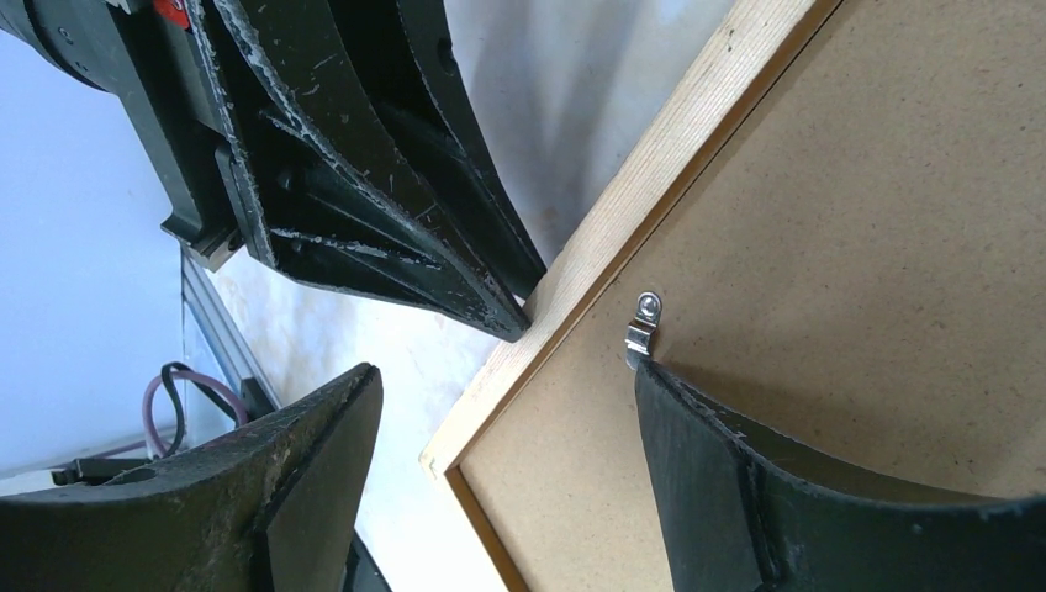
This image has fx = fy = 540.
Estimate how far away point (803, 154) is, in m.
0.11
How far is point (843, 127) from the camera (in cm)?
10.8
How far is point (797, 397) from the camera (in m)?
0.12
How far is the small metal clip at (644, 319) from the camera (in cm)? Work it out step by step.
True size ~ 2.3 cm
Edges: (631, 368), (652, 292)
Apparent size = sqrt((652 - 631)**2 + (368 - 292)**2) = 79 px
Distance = focal length * true size / apparent size = 540 * 2.3 / 79 = 15.7 cm
